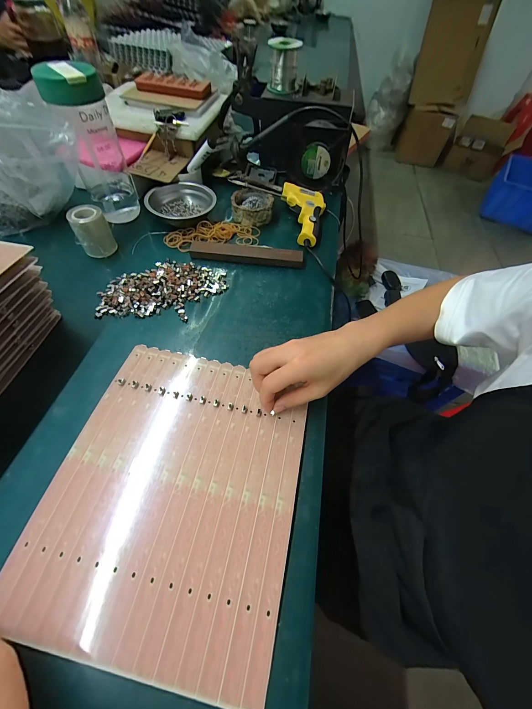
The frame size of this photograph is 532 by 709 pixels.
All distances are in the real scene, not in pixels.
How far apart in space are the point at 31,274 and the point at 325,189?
57.6cm

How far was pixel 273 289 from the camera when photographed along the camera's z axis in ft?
1.45

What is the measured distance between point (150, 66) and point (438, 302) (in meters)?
1.35

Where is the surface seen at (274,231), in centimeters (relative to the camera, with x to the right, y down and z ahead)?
(1.7, -25.1, 54.9)

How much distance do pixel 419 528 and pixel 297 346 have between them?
0.658ft

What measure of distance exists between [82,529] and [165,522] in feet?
0.25

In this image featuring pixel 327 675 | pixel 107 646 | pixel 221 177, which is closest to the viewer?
pixel 107 646

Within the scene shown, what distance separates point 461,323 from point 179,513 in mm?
362

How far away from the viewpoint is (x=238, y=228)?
1.744 ft

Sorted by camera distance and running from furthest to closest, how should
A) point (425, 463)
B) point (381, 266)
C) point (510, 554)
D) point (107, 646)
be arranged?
point (381, 266) > point (425, 463) > point (107, 646) > point (510, 554)

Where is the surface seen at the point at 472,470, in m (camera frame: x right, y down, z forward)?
(0.169, 0.094, 0.220)

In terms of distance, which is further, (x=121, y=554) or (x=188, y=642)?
(x=121, y=554)

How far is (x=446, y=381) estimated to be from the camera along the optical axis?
2.773 feet

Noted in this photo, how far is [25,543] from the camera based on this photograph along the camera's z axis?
9.60 inches

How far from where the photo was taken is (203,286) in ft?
1.42

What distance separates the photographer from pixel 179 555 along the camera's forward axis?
0.24 m

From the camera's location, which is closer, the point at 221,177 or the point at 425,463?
the point at 425,463

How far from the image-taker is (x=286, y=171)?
644 millimetres

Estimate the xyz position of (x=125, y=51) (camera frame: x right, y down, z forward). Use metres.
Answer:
(-0.503, -1.085, 0.966)

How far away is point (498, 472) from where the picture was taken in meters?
0.20

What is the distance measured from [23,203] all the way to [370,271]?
3.160 ft

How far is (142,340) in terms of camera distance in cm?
37.8

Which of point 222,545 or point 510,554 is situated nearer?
point 510,554
